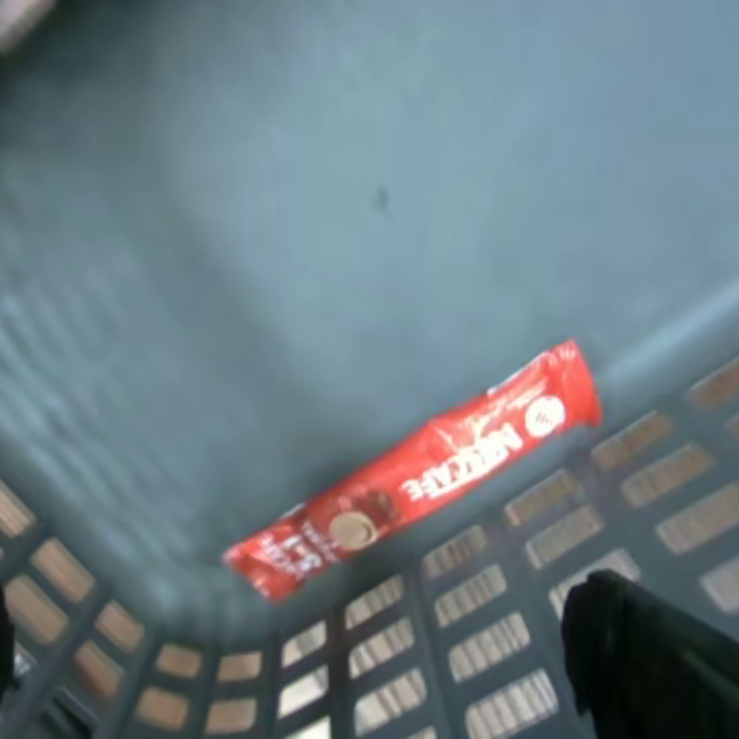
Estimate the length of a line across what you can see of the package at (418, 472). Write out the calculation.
True size ≈ 15.2 cm
Edge pixels: (238, 572), (591, 377)
Size in the image = √((591 − 238)² + (572 − 377)²) = 403 px
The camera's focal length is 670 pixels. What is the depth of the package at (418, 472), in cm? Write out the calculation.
Depth = focal length × true size / size in the image = 670 × 15.2 / 403 = 25.3 cm
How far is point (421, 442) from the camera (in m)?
0.246
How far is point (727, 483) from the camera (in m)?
0.188
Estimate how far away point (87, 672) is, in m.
0.238
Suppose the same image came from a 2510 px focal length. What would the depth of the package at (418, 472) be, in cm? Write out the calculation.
Depth = focal length × true size / size in the image = 2510 × 15.2 / 403 = 94.7 cm
